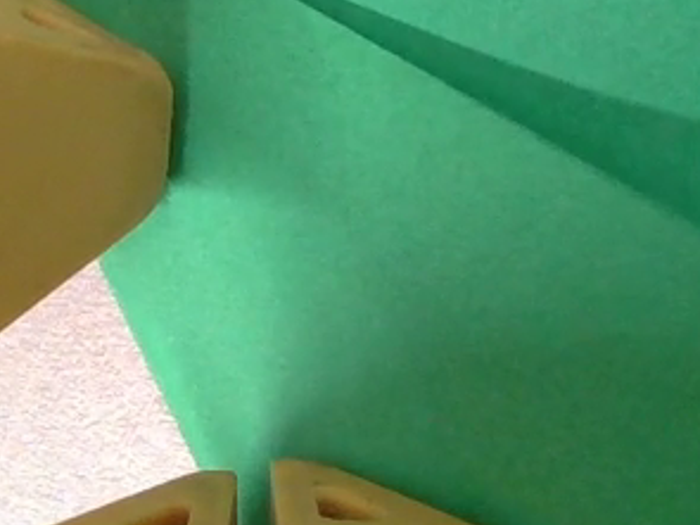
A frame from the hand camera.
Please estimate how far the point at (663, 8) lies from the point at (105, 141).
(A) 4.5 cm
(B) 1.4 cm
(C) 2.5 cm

(A) 4.5 cm

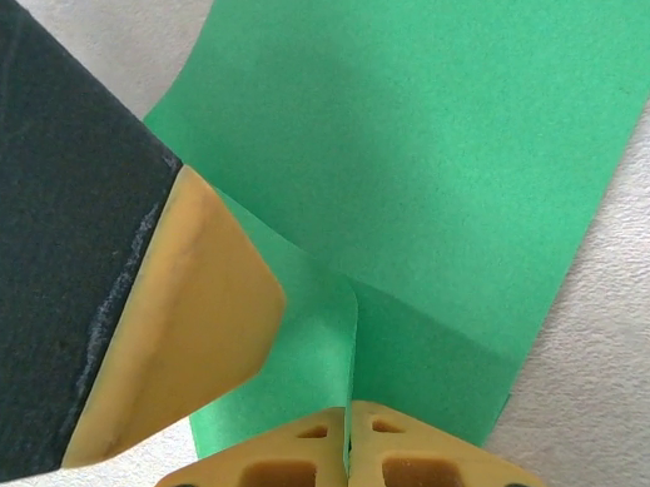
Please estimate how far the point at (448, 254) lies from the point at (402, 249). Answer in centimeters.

0.9 cm

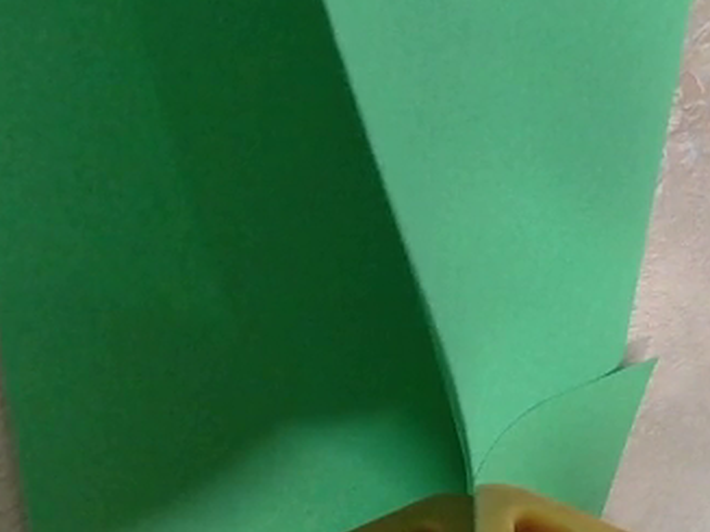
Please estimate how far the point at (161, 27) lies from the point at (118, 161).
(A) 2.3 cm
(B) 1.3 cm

(B) 1.3 cm

